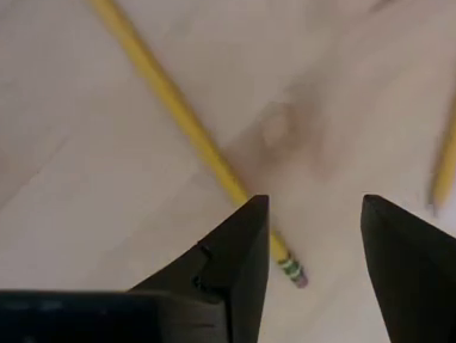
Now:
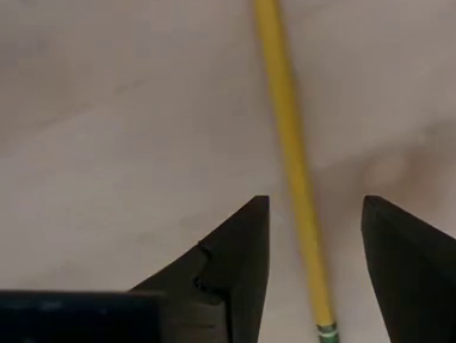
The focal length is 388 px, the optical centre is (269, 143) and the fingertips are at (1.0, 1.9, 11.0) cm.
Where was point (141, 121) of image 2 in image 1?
[82, 159]
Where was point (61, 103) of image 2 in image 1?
[19, 170]
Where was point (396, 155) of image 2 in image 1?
[278, 114]
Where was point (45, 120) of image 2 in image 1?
[11, 189]
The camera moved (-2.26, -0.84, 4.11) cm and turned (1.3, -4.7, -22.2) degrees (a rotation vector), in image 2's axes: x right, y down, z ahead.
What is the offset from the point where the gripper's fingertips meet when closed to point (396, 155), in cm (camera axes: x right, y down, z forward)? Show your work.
Same point in image 1: (278, 114)
Lens distortion: small
With the camera's turn undone = (278, 114) rotated by (-1.3, 4.7, 22.2) degrees = (318, 134)
Shift in x = 318 - 396 = -78 px
Pixels from centre = 318 - 269 = 49 px
Depth = (focal length × move right - pixels from centre × move ahead) / shift = (388 × (-2.26) - 49 × 4.11) / (-78) = (-876.88 - 201.39) / (-78) = -1078.27 / (-78) = 13.8 cm
Right of the camera = (x - centre x) × depth / focal length = (396 - 269) × 13.8 / 388 = 4.5 cm
Down from the camera = (y - centre y) × depth / focal length = (155 - 143) × 13.8 / 388 = 0.4 cm
From the fingertips = (right, down, depth) - fingertips = (4.5, 0.4, 13.8) - (1.0, 1.9, 11.0) = (3.5, -1.5, 2.8) cm
Between the fingers? no
